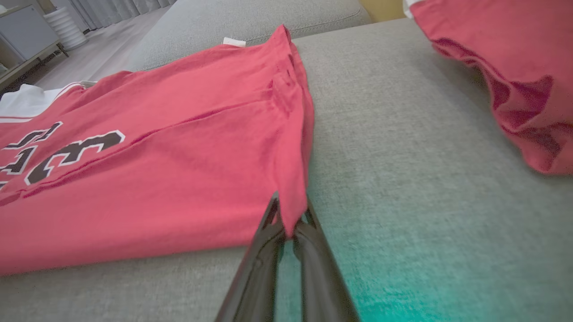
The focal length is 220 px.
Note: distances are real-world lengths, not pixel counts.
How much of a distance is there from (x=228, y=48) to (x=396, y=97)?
0.602 ft

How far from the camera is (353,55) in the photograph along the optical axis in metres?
0.200

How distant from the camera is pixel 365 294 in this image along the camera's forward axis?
84 mm

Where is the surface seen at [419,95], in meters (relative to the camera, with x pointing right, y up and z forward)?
(0.089, 0.057, 0.147)

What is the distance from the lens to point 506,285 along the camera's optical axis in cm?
7.9

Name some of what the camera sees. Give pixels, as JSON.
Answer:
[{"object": "white tag", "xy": [234, 42]}]

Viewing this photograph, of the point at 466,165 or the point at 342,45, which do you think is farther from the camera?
the point at 342,45

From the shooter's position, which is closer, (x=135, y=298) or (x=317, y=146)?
(x=135, y=298)

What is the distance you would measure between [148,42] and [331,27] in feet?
1.306

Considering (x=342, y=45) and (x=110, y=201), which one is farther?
(x=342, y=45)

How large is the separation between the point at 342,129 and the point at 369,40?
5.67 inches

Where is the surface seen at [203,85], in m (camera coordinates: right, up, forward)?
(-0.073, 0.083, 0.195)

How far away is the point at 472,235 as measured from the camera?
9.0 cm

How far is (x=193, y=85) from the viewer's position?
0.650 feet

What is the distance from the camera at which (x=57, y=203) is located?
0.128 metres

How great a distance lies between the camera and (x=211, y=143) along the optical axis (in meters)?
0.136

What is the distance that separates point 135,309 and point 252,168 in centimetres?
8.3

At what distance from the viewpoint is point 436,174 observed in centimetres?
10.9
